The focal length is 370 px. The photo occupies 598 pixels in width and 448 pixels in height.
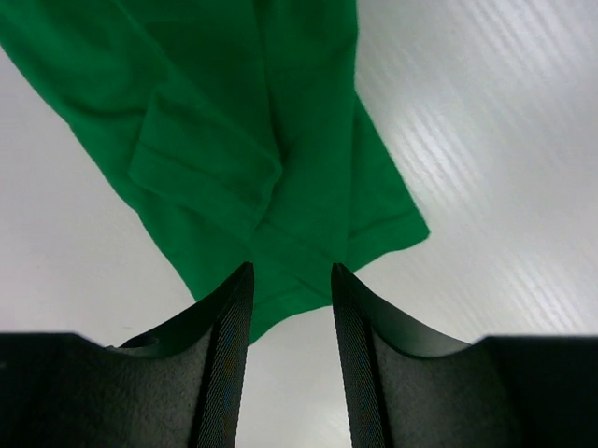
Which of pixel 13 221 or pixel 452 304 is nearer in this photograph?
pixel 452 304

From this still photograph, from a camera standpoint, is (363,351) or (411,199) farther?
(411,199)

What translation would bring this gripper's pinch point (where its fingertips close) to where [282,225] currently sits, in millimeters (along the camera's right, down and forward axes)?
(-7, -19, 62)

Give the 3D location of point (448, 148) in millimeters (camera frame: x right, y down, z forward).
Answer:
(75, -39, 184)

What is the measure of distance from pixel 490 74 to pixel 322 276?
0.445 ft

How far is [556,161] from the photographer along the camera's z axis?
179mm

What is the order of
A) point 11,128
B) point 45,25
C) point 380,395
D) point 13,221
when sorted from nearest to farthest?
point 380,395 → point 45,25 → point 11,128 → point 13,221

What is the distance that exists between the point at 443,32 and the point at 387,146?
5.6cm

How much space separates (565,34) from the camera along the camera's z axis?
155 mm

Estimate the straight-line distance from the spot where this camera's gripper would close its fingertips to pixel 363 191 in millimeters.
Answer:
71

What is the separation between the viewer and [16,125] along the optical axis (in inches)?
8.45

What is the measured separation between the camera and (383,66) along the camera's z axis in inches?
6.74

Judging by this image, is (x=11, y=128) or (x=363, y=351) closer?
(x=363, y=351)

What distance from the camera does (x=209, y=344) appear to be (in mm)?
73

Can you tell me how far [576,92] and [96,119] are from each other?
9.22 inches

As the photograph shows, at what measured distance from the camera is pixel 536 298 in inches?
8.47

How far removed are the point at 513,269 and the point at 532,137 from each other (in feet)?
0.25

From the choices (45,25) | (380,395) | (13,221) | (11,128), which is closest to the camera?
(380,395)

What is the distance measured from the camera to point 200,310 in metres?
0.10

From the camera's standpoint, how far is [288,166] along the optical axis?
0.19 meters

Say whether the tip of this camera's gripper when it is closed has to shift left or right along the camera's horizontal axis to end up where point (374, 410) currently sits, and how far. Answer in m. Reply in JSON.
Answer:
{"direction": "right", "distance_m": 0.018}

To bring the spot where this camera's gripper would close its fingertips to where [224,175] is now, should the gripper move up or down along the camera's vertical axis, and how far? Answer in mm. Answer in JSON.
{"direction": "up", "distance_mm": 46}

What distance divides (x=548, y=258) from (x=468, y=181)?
6.7 cm

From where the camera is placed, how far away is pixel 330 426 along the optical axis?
0.976ft

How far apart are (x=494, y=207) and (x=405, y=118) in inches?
2.72

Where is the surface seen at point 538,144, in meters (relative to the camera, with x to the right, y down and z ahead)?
(0.116, -0.040, 0.177)

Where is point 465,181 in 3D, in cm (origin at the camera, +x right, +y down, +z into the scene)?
(8.6, -2.3, 19.0)
